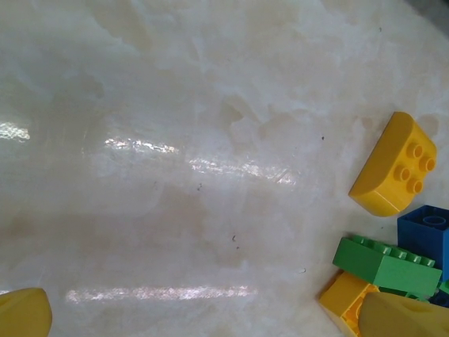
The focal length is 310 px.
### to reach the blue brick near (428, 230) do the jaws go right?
yes

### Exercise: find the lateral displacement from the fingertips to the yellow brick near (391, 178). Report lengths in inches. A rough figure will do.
4 inches to the right to line up with the yellow brick near (391, 178).

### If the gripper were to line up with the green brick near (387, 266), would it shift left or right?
I'd say right.

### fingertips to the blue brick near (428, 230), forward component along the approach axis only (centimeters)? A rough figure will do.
The blue brick near (428, 230) is 11 centimeters ahead.

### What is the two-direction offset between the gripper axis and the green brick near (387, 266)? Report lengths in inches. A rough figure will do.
The in-plane displacement from the gripper axis to the green brick near (387, 266) amounts to 4 inches to the right and 2 inches down.

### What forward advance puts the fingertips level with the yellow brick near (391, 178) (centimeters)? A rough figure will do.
That'd be 10 centimeters.

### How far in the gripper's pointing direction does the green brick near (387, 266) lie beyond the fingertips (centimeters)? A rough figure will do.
8 centimeters in the pointing direction.

